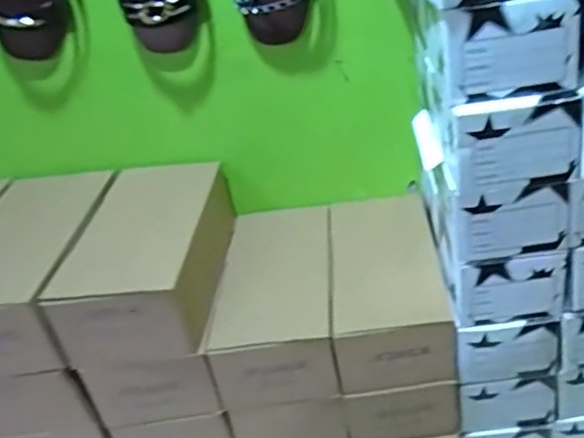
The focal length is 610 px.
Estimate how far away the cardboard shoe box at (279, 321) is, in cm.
81.4
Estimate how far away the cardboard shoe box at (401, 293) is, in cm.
81.8
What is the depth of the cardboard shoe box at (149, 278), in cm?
75.8
